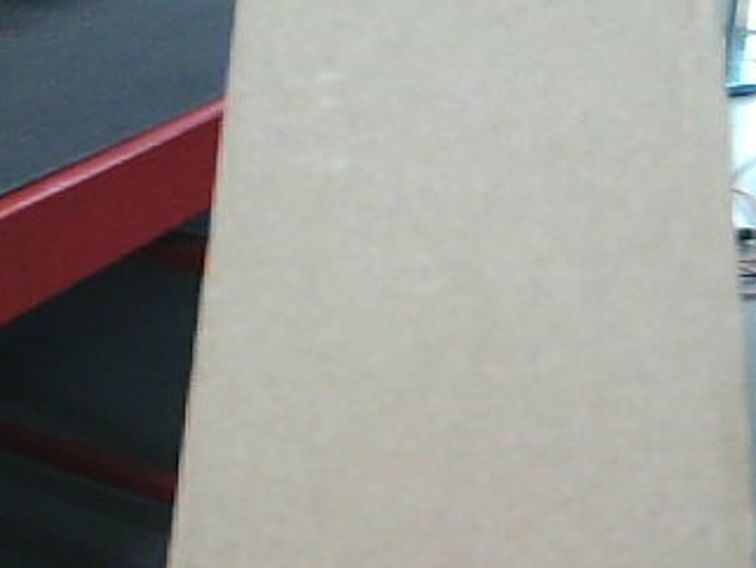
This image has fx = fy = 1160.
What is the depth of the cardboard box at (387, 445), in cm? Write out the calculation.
Real span ≈ 4.4 cm
Endpoints: (184, 445), (750, 445)
Span in the image = 750 - 184 = 566 px
Depth = focal length × real span / span in the image = 1160 × 4.4 / 566 = 9.0 cm
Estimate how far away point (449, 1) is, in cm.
10.5
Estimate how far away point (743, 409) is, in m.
0.09
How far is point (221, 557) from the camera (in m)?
0.09
